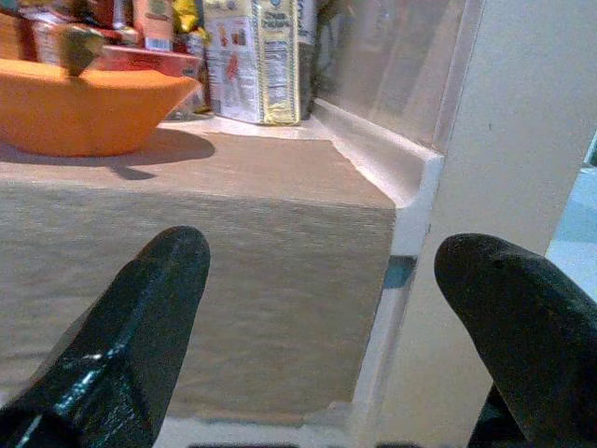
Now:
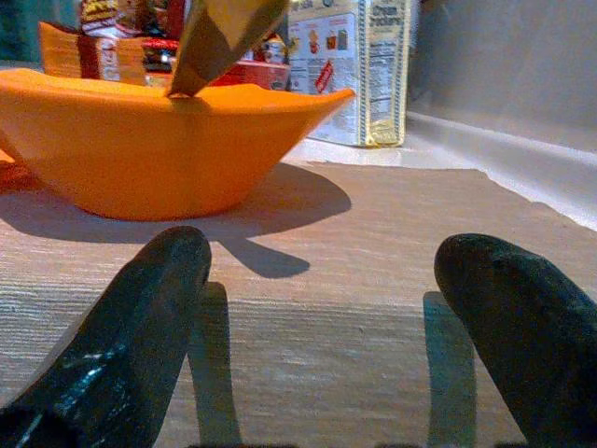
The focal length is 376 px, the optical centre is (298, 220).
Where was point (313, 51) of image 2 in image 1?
[223, 45]
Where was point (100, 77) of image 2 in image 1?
[37, 55]
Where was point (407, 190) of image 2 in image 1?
[261, 150]
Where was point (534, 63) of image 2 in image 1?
[366, 64]
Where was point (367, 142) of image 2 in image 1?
[265, 120]
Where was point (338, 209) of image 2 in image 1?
[200, 156]
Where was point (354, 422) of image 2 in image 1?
hidden
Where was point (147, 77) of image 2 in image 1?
hidden
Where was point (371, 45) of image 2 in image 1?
[266, 42]
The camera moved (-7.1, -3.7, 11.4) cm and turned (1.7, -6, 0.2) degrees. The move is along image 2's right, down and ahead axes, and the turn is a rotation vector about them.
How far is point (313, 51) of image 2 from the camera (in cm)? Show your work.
Match in image 1: (223, 45)
Lens distortion: small
Corrected for the turn = (223, 45) rotated by (-1.7, 6, -0.2) degrees = (263, 61)
Disparity in x = 263 - 313 = -50 px
Pixels from centre = 263 - 298 = -35 px
Depth = (focal length * move right - pixels from centre * move ahead) / disparity = (376 * (-7.1) - (-35) * 11.4) / (-50) = (-2669.6 - (-399)) / (-50) = -2270.6 / (-50) = 45.4 cm
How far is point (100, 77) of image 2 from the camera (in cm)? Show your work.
Match in image 1: (37, 55)
Lens distortion: small
Corrected for the turn = (37, 55) rotated by (-1.7, 6, -0.2) degrees = (94, 79)
Disparity in x = 94 - 100 = -6 px, too small to triangulate
Depth by eye: about 51.8 cm
